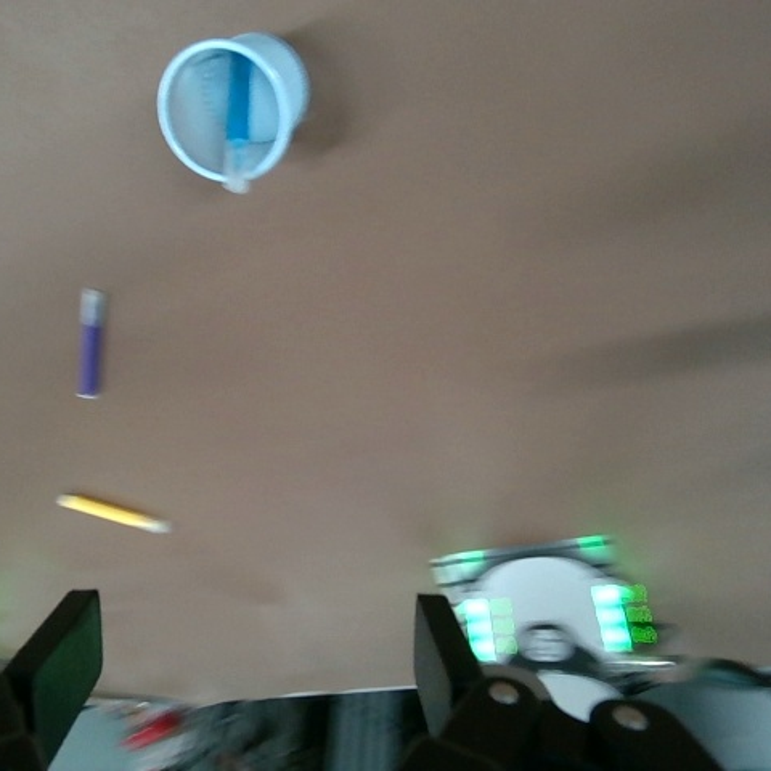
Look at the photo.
To aim the arm at the blue marker at pixel (238, 116), jog it 3 centimeters to the left and 22 centimeters up.
To be level with the blue marker at pixel (238, 116), the gripper must still advance 31 centimeters.
